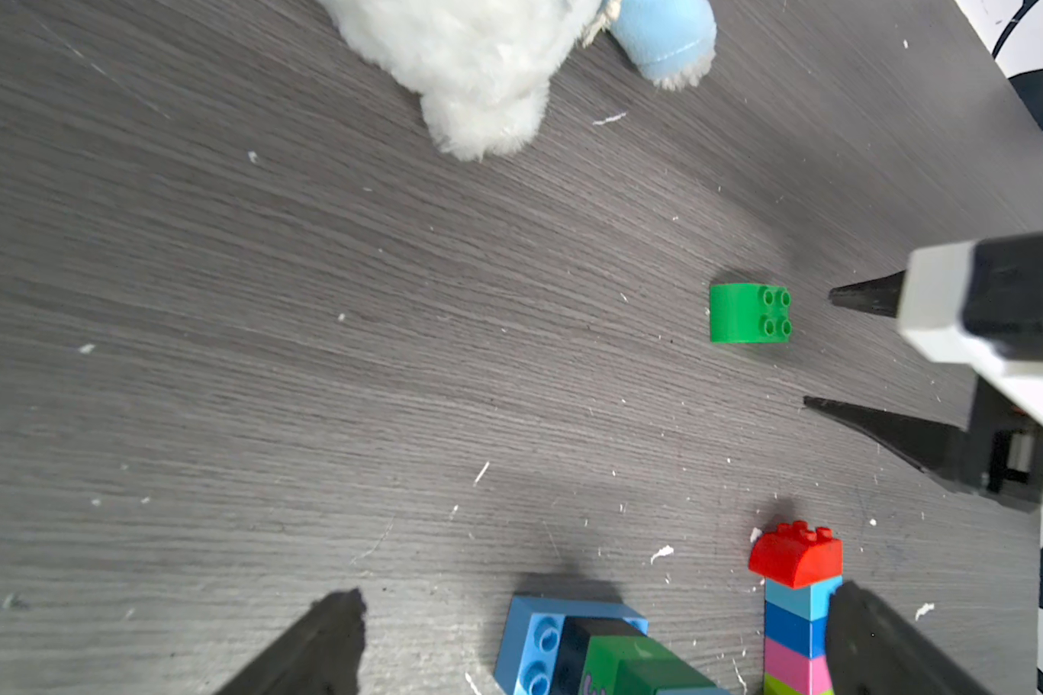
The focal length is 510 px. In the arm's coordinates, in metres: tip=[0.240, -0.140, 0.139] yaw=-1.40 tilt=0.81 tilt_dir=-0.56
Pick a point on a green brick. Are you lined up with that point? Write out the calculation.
Green brick: at (645, 678)
Where the gripper would land, going straight down: (402, 501)
Gap right in the picture ≈ 0.065 m
Gap up in the picture ≈ -0.052 m
Picture right, in the arm's axes = (cos(yaw), sin(yaw)) = (cos(-1.40), sin(-1.40)) = (0.170, -0.985)
Picture up, in the arm's axes = (-sin(yaw), cos(yaw)) = (0.985, 0.170)
Move = gap right × picture right + gap up × picture up = 0.065 × (0.170, -0.985) + (-0.052) × (0.985, 0.170) = (-0.040, -0.073) m
Goal = tip + move = (0.240, -0.140) + (-0.040, -0.073) = (0.200, -0.213) m
Distance to move = √((-0.040)² + (-0.073)²) = 0.083 m
Lined up (within 0.02 m)? 0.083 ≥ 0.02, so no
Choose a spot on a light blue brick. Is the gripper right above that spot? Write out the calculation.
Light blue brick: at (807, 602)
Where the gripper would land, going straight down: (402, 501)
Gap right in the picture ≈ 0.217 m
Gap up in the picture ≈ -0.072 m
Picture right, in the arm's axes = (cos(yaw), sin(yaw)) = (cos(-1.40), sin(-1.40)) = (0.170, -0.985)
Picture up, in the arm's axes = (-sin(yaw), cos(yaw)) = (0.985, 0.170)
Move = gap right × picture right + gap up × picture up = 0.217 × (0.170, -0.985) + (-0.072) × (0.985, 0.170) = (-0.034, -0.226) m
Goal = tip + move = (0.240, -0.140) + (-0.034, -0.226) = (0.206, -0.366) m
Distance to move = √((-0.034)² + (-0.226)²) = 0.229 m
Lined up (within 0.02 m)? 0.229 ≥ 0.02, so no
